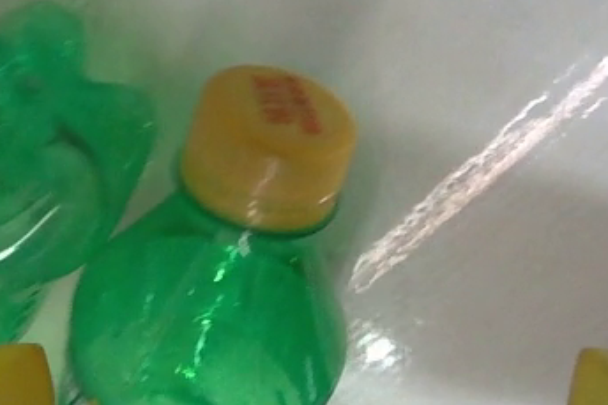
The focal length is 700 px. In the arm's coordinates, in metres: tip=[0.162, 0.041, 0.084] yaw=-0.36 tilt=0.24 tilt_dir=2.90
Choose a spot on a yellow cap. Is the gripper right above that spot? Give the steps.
Yellow cap: pixel (267, 147)
Going straight down, the gripper lands at: (386, 133)
Error right in the picture ~ -0.016 m
Error up in the picture ~ 0.016 m, ignoring height (the point only appears below the landing spot because of the viewpoint)
Picture right, in the arm's axes = (cos(yaw), sin(yaw)) = (cos(-0.36), sin(-0.36)) = (0.936, -0.352)
Picture up, in the arm's axes = (-sin(yaw), cos(yaw)) = (0.352, 0.936)
Move = error right * picture right + error up * picture up = -0.016 * (0.936, -0.352) + 0.016 * (0.352, 0.936) = (-0.009, 0.021) m
Goal = tip + move = (0.162, 0.041) + (-0.009, 0.021) = (0.153, 0.062) m
Distance to move = sqrt((-0.009)**2 + 0.021**2) = 0.023 m
Lined up (within 0.02 m)? 0.023 >= 0.02, so no
